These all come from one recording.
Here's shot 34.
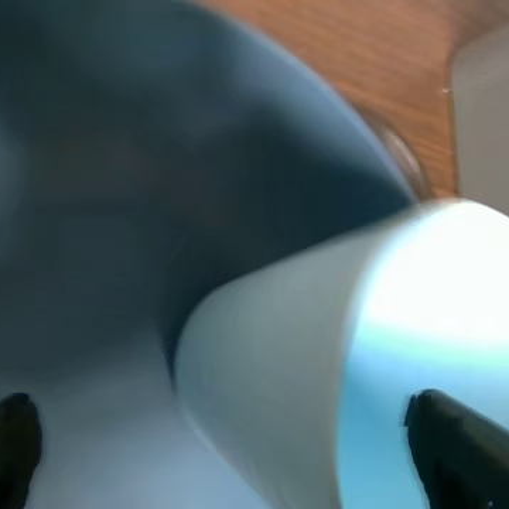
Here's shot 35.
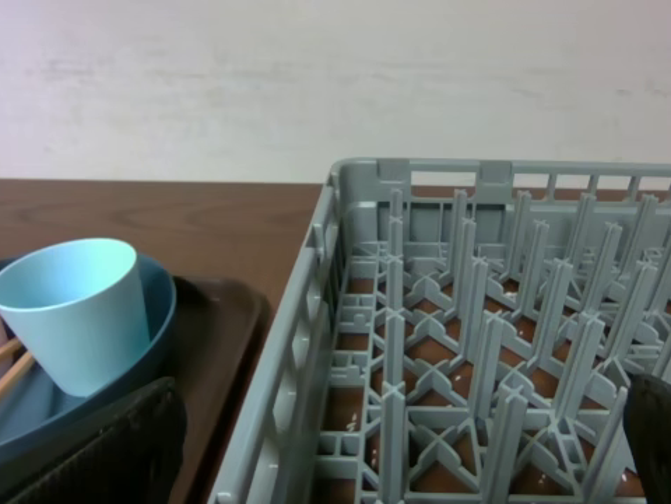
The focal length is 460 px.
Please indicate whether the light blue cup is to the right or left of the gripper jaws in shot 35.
left

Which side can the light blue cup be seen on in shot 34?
right

